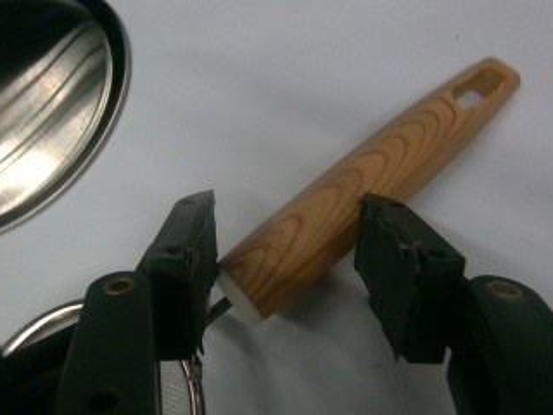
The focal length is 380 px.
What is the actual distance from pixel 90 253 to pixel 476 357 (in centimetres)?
12.7

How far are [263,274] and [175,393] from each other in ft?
0.17

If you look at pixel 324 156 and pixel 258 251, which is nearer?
pixel 258 251

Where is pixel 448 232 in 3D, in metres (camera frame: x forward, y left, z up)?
(0.127, -0.056, -0.008)

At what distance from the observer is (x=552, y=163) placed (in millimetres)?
131

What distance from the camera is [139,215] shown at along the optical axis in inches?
5.56

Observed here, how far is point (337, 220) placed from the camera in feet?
0.36

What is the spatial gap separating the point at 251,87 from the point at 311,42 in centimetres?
3.3

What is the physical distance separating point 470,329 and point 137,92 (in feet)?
0.50

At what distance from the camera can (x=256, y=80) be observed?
156mm

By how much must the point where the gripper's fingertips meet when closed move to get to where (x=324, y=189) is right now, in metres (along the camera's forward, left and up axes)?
(0.007, -0.014, 0.012)

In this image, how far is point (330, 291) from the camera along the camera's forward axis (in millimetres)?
125

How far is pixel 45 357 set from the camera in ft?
0.20

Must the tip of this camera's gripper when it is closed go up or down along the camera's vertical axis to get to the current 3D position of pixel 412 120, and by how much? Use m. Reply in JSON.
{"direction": "up", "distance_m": 0.036}

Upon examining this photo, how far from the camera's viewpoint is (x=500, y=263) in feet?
0.40

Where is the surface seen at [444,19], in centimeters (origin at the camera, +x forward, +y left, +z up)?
(15.6, -6.8, 7.6)

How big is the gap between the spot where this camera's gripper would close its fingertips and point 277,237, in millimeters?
3

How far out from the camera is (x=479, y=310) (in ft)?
0.21

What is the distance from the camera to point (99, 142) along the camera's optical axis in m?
0.15

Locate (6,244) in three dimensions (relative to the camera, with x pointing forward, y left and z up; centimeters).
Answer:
(14.3, 10.9, -1.5)

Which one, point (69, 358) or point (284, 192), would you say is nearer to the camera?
point (69, 358)

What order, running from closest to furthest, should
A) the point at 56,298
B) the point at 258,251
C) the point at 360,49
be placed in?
the point at 258,251
the point at 56,298
the point at 360,49

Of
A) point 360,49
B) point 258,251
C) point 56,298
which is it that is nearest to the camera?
point 258,251

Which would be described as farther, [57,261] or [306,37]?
[306,37]

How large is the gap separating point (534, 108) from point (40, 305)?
19.3 cm

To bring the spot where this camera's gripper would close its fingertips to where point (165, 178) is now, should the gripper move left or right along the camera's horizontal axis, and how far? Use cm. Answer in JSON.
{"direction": "left", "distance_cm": 4.5}

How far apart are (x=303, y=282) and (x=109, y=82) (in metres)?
0.12
